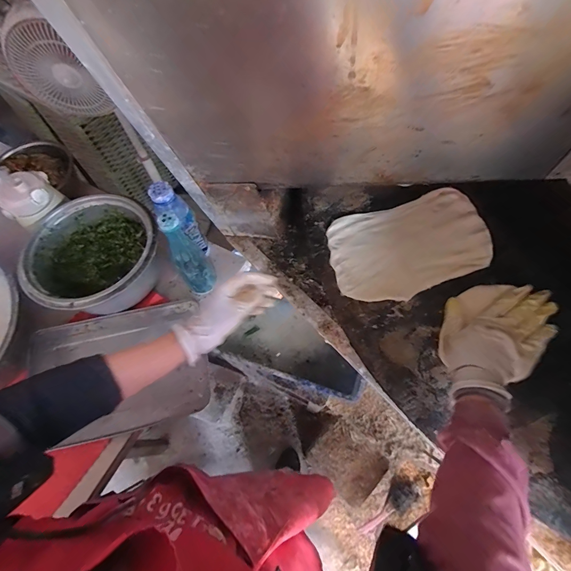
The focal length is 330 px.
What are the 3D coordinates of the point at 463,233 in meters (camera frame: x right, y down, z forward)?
(0.275, -0.080, 0.511)

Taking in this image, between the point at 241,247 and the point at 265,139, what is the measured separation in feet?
0.970

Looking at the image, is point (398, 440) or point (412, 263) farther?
point (398, 440)

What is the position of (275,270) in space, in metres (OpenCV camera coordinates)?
(-0.020, -0.028, 0.633)

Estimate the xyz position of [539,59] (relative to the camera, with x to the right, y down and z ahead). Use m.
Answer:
(0.218, -0.194, 0.283)

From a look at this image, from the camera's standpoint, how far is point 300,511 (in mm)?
541

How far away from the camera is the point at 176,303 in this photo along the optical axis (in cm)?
70.1

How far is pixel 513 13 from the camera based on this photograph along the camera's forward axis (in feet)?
0.828

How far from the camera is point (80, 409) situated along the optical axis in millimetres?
392

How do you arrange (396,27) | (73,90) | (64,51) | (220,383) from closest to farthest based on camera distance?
1. (396,27)
2. (64,51)
3. (73,90)
4. (220,383)

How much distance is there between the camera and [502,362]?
429 mm

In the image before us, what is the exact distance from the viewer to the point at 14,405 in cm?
35.8

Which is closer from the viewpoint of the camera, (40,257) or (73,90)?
(40,257)

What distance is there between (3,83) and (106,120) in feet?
1.346

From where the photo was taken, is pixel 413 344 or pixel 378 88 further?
pixel 413 344

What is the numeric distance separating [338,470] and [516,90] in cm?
110.0

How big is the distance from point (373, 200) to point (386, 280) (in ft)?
0.474

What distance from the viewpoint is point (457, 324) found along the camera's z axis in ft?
1.508

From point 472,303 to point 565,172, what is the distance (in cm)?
19.2

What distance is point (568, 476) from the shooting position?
41.4 cm

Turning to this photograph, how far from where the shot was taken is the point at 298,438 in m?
1.288

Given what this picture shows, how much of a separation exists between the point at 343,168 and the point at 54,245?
627 millimetres

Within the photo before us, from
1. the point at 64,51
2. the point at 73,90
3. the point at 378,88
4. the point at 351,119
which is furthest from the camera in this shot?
the point at 73,90
